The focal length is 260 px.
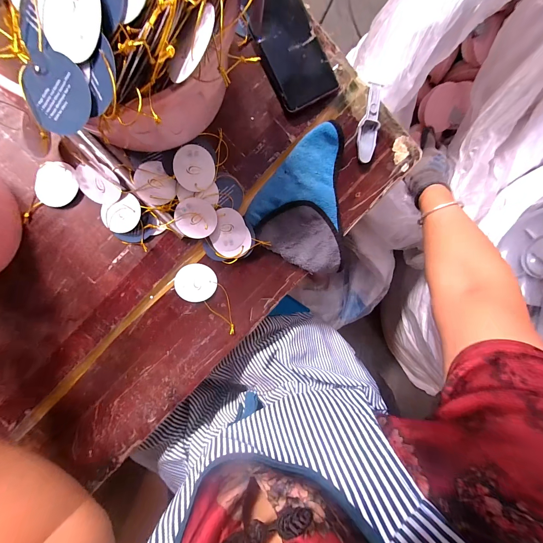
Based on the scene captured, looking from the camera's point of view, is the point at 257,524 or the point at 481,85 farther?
the point at 481,85

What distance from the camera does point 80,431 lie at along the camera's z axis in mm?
353

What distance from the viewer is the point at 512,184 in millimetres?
505

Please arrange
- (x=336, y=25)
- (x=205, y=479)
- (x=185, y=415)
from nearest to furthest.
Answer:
(x=205, y=479) → (x=185, y=415) → (x=336, y=25)

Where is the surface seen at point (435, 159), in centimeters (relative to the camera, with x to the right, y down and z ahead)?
(29.3, -19.9, 46.9)

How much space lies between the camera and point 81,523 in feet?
0.896

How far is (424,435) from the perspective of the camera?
0.678 ft

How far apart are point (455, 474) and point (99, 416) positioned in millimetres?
402

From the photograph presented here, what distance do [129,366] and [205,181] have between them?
0.868ft

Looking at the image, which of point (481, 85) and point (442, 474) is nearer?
point (442, 474)

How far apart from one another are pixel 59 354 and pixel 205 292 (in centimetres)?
20.2

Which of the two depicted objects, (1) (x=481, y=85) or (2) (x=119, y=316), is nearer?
(2) (x=119, y=316)

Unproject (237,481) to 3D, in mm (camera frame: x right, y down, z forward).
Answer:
(-26, 164, 205)

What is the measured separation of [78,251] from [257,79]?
313 millimetres

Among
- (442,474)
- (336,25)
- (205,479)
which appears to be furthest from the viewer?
(336,25)

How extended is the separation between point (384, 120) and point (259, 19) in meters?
0.197

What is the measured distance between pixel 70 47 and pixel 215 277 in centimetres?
24.4

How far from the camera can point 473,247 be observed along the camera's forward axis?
1.120ft

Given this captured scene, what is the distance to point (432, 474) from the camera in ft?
0.594

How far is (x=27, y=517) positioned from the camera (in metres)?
0.271

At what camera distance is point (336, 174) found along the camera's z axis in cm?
35.7

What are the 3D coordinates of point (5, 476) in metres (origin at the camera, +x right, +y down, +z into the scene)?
(-0.269, 0.208, 0.266)

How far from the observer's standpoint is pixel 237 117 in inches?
13.07
